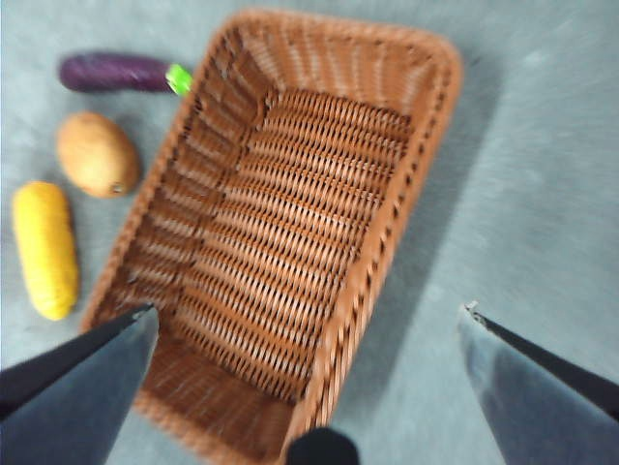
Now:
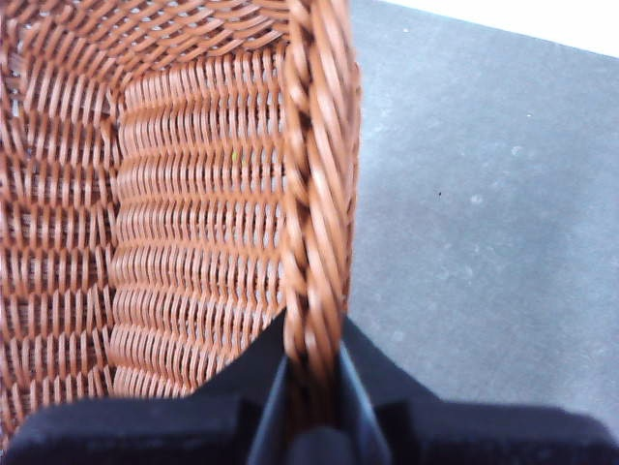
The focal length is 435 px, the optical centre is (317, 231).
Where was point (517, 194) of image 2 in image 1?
[604, 31]
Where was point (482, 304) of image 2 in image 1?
[557, 226]
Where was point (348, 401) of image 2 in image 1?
on the gripper
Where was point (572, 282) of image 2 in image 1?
out of view
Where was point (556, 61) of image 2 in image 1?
out of view
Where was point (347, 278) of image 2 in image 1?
moved
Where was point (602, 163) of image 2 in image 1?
out of view
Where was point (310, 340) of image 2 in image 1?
moved
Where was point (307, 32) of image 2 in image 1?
moved
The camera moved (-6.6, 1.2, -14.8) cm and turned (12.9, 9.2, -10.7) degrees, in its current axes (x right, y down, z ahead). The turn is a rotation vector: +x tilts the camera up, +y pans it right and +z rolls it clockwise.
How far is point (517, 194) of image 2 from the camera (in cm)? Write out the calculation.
In image 1: (604, 31)
Lens distortion: small
Without the rotation = (604, 31) rotated by (-12.9, -9.2, 10.7) degrees = (518, 193)
Disparity in x = 518 - 517 = 1 px, too small to triangulate
Estimated depth ≈ 49.2 cm
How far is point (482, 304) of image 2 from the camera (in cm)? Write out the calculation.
In image 1: (557, 226)
Lens distortion: small
Without the rotation = (557, 226) rotated by (-12.9, -9.2, 10.7) degrees = (467, 359)
Disparity in y = 359 - 304 = 55 px
Pixels from centre = 359 - 231 = 128 px
Depth = (focal length * move down - pixels from centre * move ahead) / disparity = (435 * 1.2 - 128 * (-14.8)) / 55 = (522 - (-1894.4)) / 55 = 2416.4 / 55 = 43.9 cm
